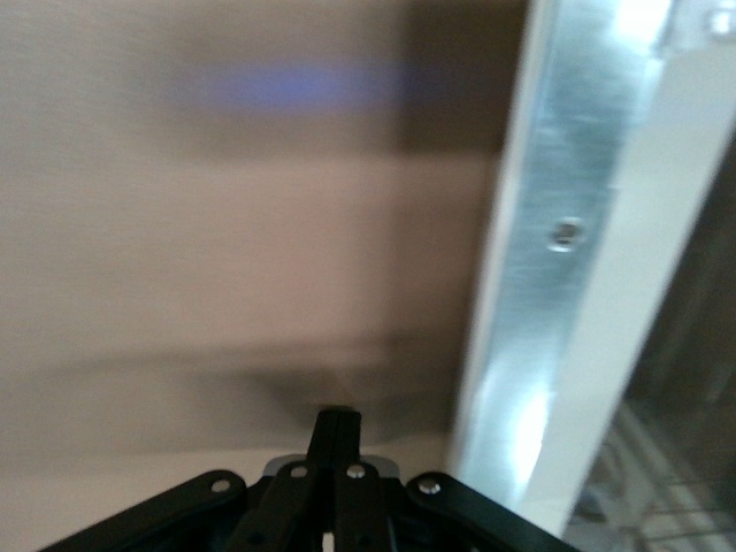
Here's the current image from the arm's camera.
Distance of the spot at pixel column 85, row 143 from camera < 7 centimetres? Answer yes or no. no
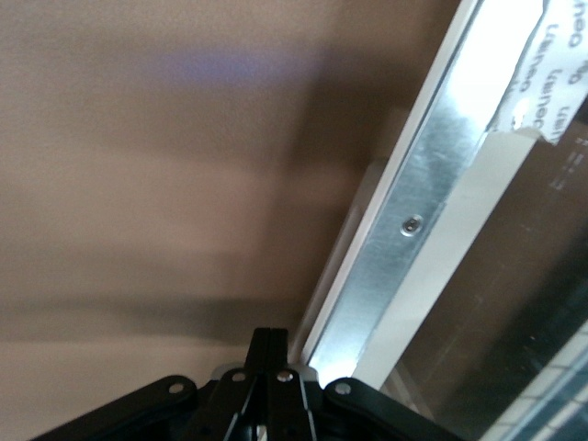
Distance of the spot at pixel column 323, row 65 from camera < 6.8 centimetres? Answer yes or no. no
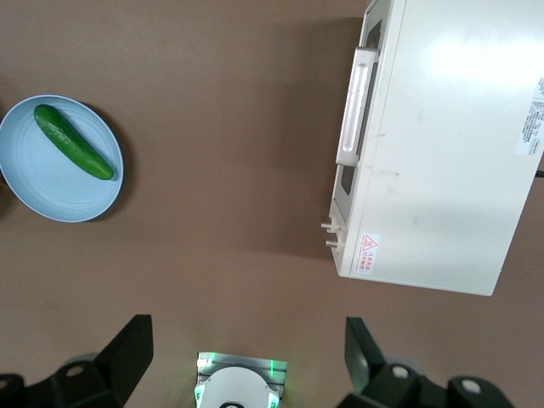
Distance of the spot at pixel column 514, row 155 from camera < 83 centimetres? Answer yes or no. yes
